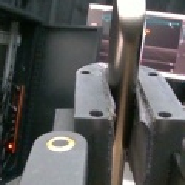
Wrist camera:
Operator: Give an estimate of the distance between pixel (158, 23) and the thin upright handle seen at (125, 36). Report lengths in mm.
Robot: 1800 millimeters.
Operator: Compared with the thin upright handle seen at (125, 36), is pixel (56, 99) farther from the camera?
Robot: Yep.
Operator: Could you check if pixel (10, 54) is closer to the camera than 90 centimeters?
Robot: Nope.
